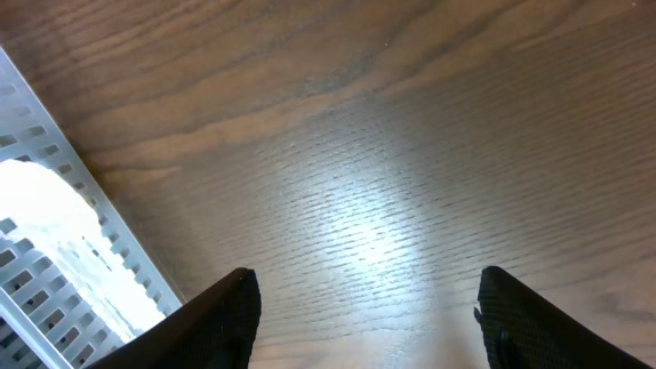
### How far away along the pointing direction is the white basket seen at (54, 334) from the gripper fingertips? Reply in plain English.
Moving straight along its axis, the tool tip reaches the level of the white basket seen at (54, 334) after 6.8cm.

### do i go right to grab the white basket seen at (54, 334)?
No.

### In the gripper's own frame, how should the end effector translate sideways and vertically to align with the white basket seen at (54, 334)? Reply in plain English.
The alignment correction needed for the white basket seen at (54, 334) in gripper coordinates is 16.5cm left and 9.5cm down.

